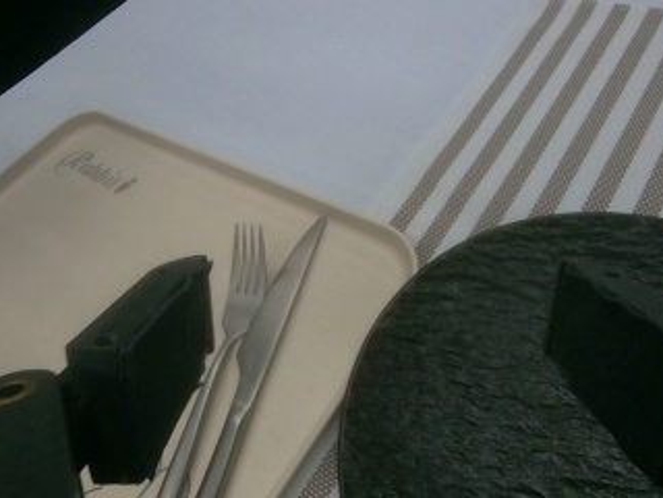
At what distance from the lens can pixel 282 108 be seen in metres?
0.367

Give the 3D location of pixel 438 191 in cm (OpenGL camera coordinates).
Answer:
(6.5, 3.5, -27.5)

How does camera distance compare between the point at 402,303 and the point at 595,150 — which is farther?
the point at 595,150

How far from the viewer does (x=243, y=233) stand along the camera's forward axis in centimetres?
29.3

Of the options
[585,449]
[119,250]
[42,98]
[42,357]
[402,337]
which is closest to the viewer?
[585,449]

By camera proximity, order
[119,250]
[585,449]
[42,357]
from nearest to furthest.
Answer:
[585,449] → [42,357] → [119,250]

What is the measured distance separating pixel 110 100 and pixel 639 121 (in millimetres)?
446

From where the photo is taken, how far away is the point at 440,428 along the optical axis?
0.182m

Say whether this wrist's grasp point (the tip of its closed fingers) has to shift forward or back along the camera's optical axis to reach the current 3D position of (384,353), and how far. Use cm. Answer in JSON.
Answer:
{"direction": "forward", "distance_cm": 8.8}

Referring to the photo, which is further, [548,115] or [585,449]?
[548,115]

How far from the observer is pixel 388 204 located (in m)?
0.282

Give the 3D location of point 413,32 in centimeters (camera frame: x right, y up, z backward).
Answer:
(7.0, 18.5, -38.1)

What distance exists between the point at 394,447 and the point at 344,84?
0.282 m

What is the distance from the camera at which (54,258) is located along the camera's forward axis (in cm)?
32.8

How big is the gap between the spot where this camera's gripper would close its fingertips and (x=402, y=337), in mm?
100

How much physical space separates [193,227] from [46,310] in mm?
111

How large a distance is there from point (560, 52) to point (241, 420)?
12.63 inches

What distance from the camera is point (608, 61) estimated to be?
302 millimetres

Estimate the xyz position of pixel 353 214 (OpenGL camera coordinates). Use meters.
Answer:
(0.013, 0.020, -0.267)

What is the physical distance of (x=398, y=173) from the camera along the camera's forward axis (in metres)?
0.294

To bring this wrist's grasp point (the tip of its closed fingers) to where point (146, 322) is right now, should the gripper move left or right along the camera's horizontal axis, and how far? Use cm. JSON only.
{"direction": "left", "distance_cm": 4.0}

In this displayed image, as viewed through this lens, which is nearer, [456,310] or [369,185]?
[456,310]

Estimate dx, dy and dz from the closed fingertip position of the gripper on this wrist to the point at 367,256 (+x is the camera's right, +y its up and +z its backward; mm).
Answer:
(10, 2, -145)

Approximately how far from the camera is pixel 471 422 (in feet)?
0.596

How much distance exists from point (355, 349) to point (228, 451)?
0.076 m

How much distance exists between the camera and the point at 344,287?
0.250 m

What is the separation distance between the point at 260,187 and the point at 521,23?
243 millimetres
